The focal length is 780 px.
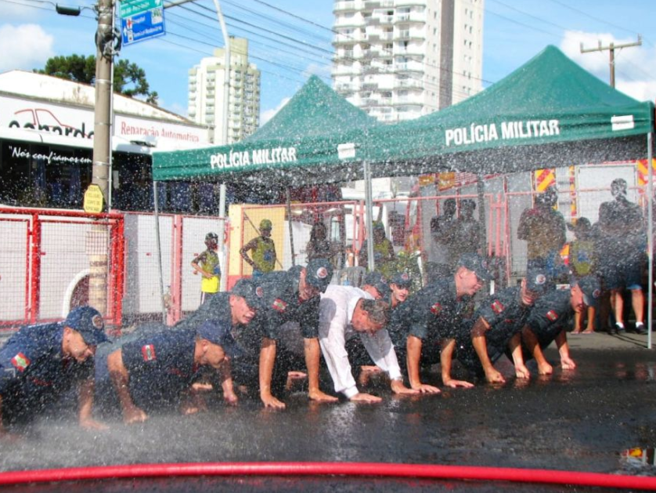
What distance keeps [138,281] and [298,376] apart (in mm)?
4617

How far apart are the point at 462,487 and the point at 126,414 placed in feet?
8.27

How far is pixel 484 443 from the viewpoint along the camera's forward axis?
5.39m

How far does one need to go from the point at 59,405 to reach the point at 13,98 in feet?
44.4

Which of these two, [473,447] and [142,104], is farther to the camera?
[142,104]

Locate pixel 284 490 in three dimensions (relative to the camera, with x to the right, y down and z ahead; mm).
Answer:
(-242, 1351, 4308)

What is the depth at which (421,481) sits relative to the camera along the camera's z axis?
446 centimetres

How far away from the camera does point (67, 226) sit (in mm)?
9389

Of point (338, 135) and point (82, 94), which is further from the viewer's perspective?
point (82, 94)

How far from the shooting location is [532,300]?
738 centimetres

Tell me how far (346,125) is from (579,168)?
656 centimetres

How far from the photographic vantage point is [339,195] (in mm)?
14808

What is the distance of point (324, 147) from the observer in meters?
9.49

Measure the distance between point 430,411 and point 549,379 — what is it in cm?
198

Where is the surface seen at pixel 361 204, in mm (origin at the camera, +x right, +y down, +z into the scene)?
(504, -643, 11819)

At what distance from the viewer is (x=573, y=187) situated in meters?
15.1

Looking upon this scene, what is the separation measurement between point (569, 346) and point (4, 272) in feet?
22.8

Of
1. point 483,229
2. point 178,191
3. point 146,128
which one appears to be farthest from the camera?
point 146,128

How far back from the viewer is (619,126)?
8.11m

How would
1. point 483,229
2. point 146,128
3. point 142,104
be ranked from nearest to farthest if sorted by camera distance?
point 483,229, point 146,128, point 142,104

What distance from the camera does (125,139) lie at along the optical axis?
14181mm

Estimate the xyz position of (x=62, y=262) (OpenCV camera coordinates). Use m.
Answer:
(-3.25, 0.20, 9.37)

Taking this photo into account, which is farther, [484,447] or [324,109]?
[324,109]
